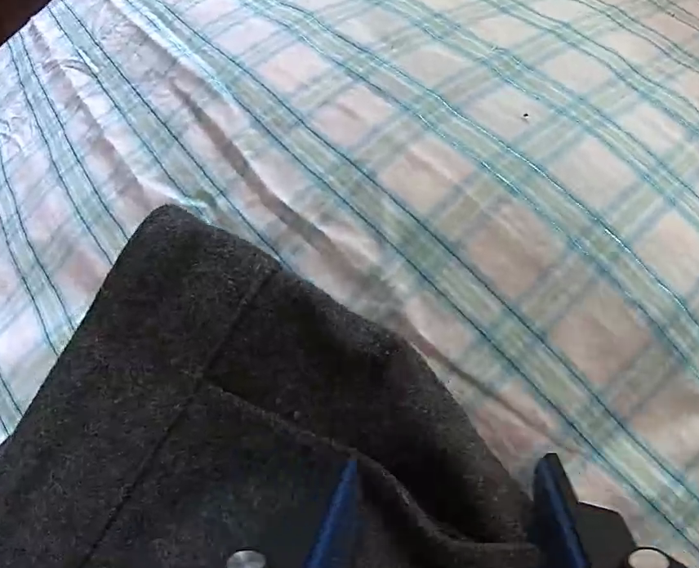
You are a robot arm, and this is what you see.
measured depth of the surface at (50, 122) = 19.1 cm.
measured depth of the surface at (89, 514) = 11.6 cm.
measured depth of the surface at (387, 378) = 12.0 cm.
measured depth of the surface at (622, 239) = 12.1 cm.
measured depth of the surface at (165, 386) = 12.9 cm.
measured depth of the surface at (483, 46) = 16.0 cm.
